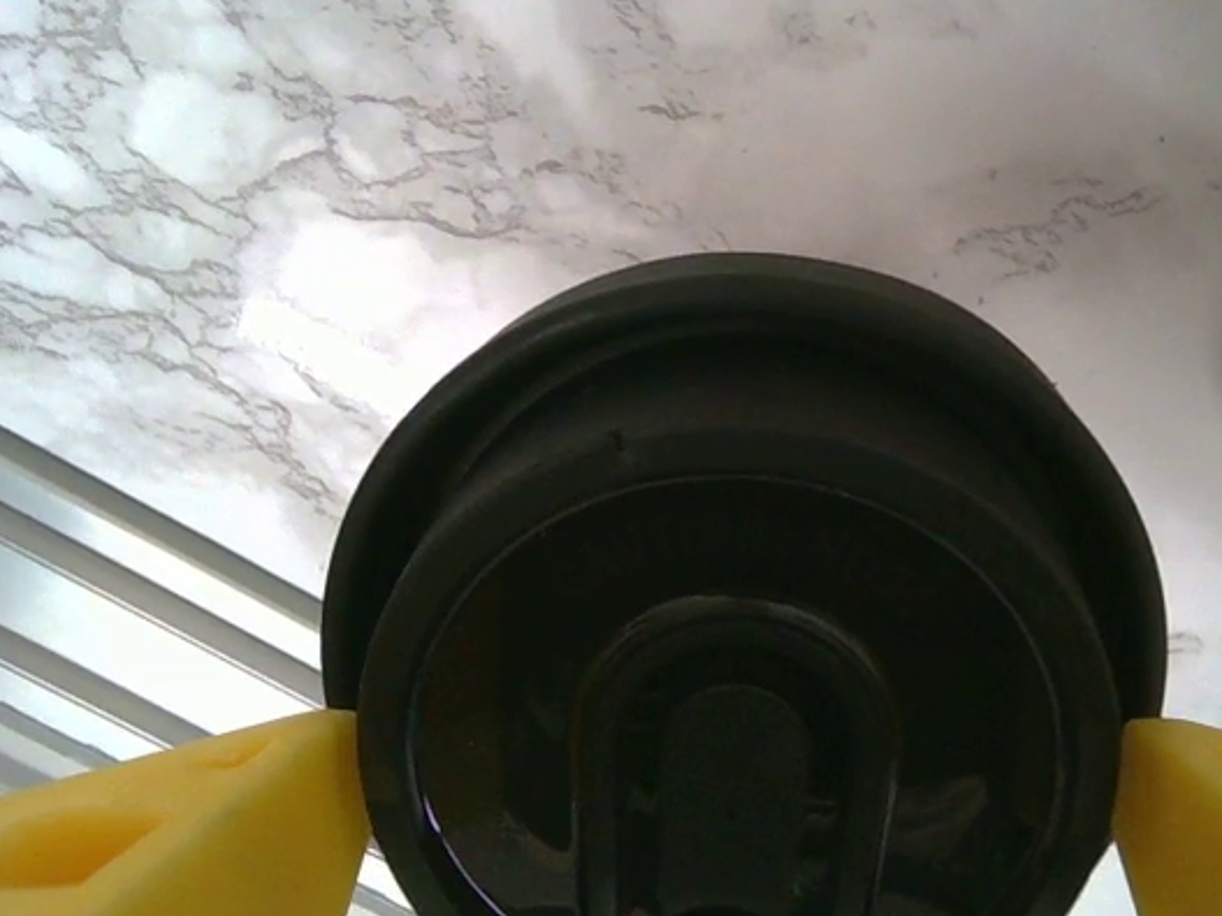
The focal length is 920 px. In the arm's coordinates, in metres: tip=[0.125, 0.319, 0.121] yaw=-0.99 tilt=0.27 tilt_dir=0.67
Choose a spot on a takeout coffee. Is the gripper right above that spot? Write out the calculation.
Takeout coffee: at (738, 634)
Going straight down, the gripper lands at: (741, 755)
Gap right in the image ≈ 0.000 m
Gap up in the image ≈ 0.018 m
Image right, in the arm's axes = (cos(yaw), sin(yaw)) = (cos(-0.99), sin(-0.99)) = (0.549, -0.836)
Image up, in the arm's axes = (-sin(yaw), cos(yaw)) = (0.836, 0.549)
Move = gap right × image right + gap up × image up = 0.000 × (0.549, -0.836) + 0.018 × (0.836, 0.549) = (0.015, 0.010) m
Goal = tip + move = (0.125, 0.319) + (0.015, 0.010) = (0.140, 0.329) m
Distance to move = √(0.015² + 0.010²) = 0.018 m
Lined up (within 0.02 m)? 0.018 < 0.02, so yes
